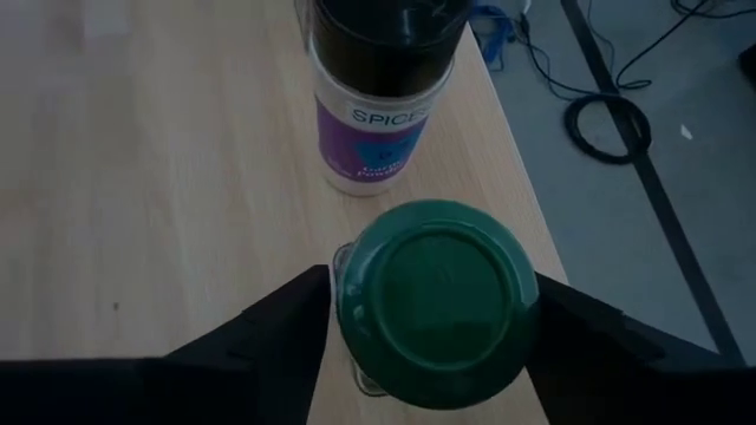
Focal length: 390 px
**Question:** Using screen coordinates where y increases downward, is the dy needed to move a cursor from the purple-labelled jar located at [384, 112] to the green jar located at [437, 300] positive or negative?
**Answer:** positive

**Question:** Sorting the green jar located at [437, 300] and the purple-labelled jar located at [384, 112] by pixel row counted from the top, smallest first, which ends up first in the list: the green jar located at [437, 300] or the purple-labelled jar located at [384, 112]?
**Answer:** the purple-labelled jar

